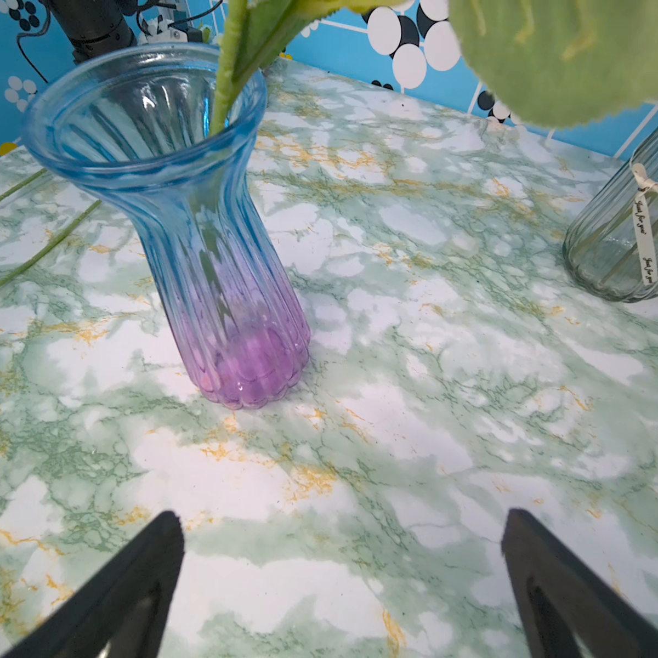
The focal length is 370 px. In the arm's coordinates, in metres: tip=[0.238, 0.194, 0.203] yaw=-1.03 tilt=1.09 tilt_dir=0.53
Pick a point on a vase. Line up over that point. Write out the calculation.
Vase: pixel (117, 126)
Spot straight below the gripper: (332, 579)
Error right in the image ≈ -0.112 m
Error up in the image ≈ 0.170 m
Image right, in the arm's axes = (cos(yaw), sin(yaw)) = (cos(-1.03), sin(-1.03)) = (0.515, -0.857)
Image up, in the arm's axes = (-sin(yaw), cos(yaw)) = (0.857, 0.515)
Move = error right × image right + error up × image up = -0.112 × (0.515, -0.857) + 0.170 × (0.857, 0.515) = (0.088, 0.184) m
Goal = tip + move = (0.238, 0.194) + (0.088, 0.184) = (0.326, 0.378) m
Length of the move = √(0.088² + 0.184²) = 0.204 m
Lined up already (within 0.02 m)? 0.204 ≥ 0.02, so no
